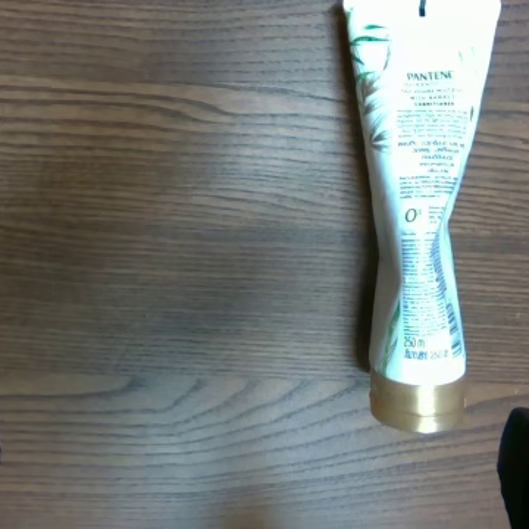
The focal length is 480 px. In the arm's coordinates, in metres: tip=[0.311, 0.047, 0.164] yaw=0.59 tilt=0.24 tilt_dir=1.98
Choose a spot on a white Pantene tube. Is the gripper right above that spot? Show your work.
White Pantene tube: pixel (420, 43)
Going straight down, the gripper lands at: (226, 259)
Error right in the image ~ 0.090 m
Error up in the image ~ 0.108 m
Image right, in the arm's axes = (cos(yaw), sin(yaw)) = (cos(0.59), sin(0.59)) = (0.831, 0.556)
Image up, in the arm's axes = (-sin(yaw), cos(yaw)) = (-0.556, 0.831)
Move = error right * image right + error up * image up = 0.090 * (0.831, 0.556) + 0.108 * (-0.556, 0.831) = (0.015, 0.140) m
New position = tip + move = (0.311, 0.047) + (0.015, 0.140) = (0.326, 0.187) m
Length of the move = sqrt(0.015**2 + 0.140**2) = 0.141 m
Lined up (within 0.02 m)? 0.141 >= 0.02, so no
